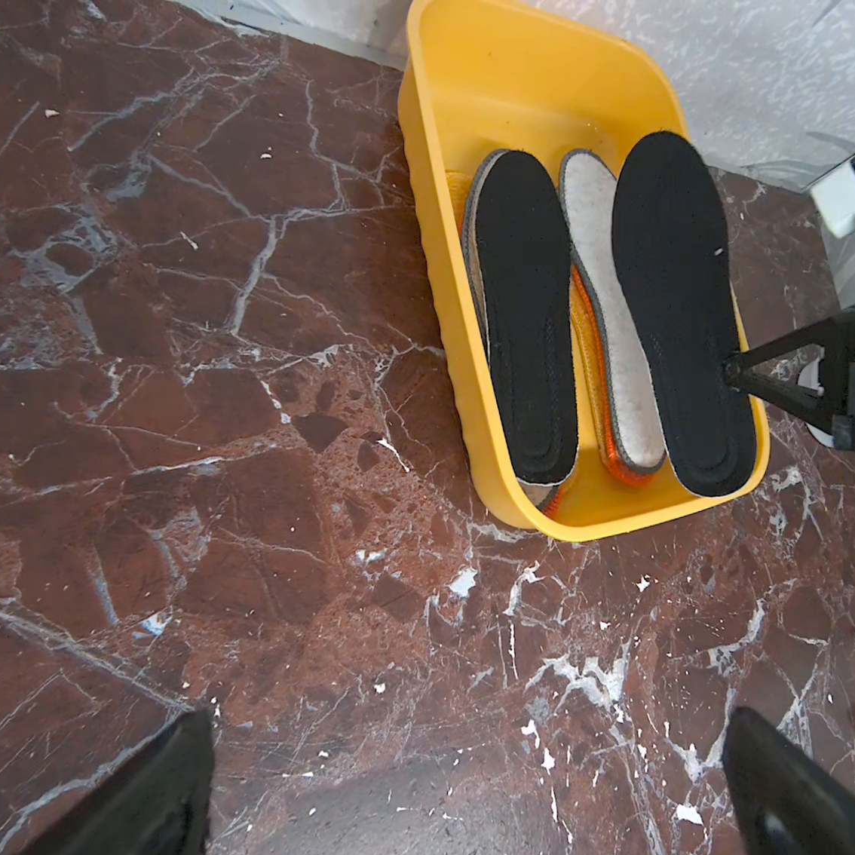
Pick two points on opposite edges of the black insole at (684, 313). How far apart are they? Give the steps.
Physical size ≈ 6.8 cm
Edges: (634, 321), (733, 307)
Apparent size = √((733 - 634)² + (321 - 307)²) = 100 px
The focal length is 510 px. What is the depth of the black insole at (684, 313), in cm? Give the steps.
Distance from the camera = focal length · physical size / apparent size = 510 · 6.8 / 100 = 34.7 cm
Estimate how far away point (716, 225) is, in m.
0.349
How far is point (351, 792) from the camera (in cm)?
28.0
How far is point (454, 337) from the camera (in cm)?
32.0
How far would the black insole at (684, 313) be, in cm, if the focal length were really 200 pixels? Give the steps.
Distance from the camera = focal length · physical size / apparent size = 200 · 6.8 / 100 = 13.6 cm
